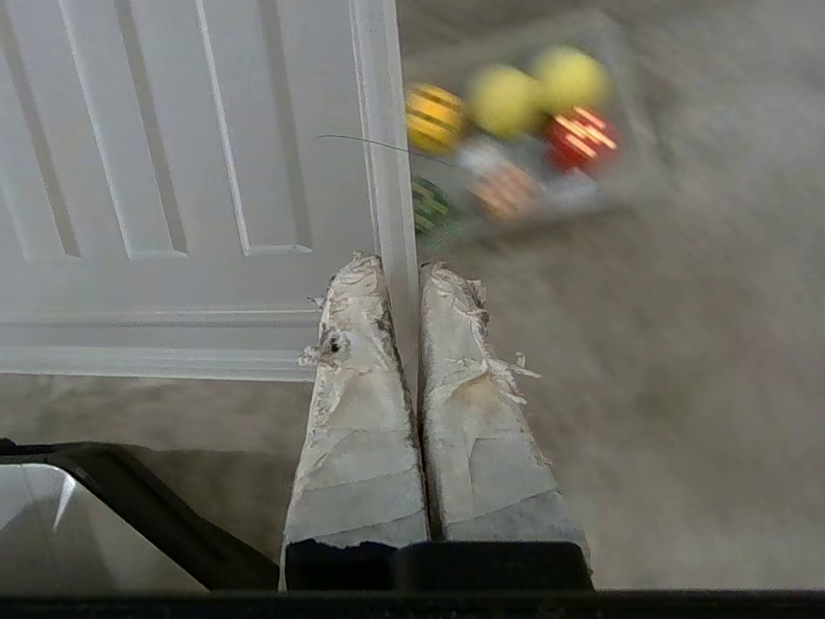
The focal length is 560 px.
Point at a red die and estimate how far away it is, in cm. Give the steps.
Location: (578, 134)
Edge pixels: (567, 113), (589, 166)
Apparent size = √((589 - 567)² + (166 - 113)²) = 57 px
True size ≈ 5.8 cm
Distance = focal length × true size / apparent size = 560 × 5.8 / 57 = 57.0 cm
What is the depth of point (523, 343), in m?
0.602
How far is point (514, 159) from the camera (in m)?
0.600
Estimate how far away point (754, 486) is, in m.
0.581
